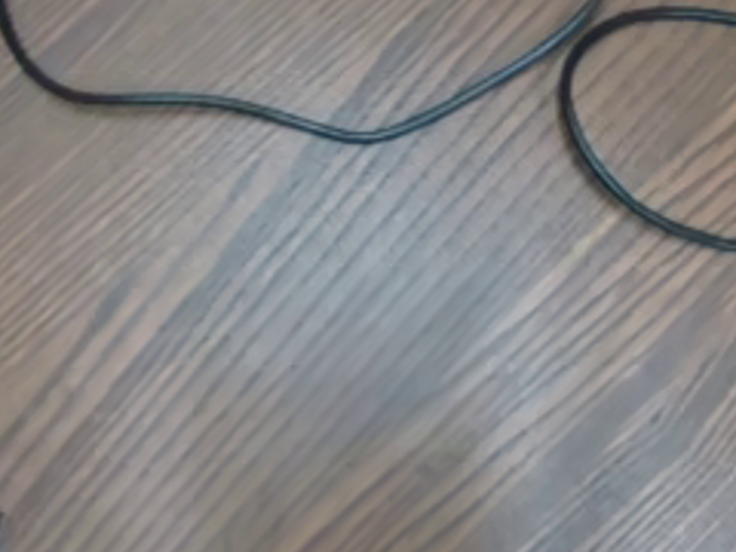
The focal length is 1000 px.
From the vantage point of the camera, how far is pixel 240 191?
16.77 inches

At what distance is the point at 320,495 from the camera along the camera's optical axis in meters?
0.408

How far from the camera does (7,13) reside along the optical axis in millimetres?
438

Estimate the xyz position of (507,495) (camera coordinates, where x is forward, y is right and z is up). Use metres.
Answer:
(0.406, 0.057, -0.089)

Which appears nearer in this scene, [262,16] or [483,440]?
[483,440]

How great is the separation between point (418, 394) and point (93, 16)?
0.212 meters

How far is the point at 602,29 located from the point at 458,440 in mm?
189

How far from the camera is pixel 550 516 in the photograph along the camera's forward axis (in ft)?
1.325

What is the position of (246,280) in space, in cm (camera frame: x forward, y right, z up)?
(42.1, -4.8, -0.2)

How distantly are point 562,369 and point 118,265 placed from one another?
0.188 m

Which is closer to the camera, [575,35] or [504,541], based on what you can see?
[504,541]

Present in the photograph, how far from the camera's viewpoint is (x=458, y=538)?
1.325 feet

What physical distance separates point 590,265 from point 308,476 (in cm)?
14.5

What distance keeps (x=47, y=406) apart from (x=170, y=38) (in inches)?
6.31

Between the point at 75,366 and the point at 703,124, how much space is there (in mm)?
283

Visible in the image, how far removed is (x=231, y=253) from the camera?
1.386ft

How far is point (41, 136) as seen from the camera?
0.432m

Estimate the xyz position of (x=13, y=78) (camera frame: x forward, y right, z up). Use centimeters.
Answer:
(43.6, -14.7, 8.4)

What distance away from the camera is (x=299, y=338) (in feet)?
1.367

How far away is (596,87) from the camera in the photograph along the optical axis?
0.428m
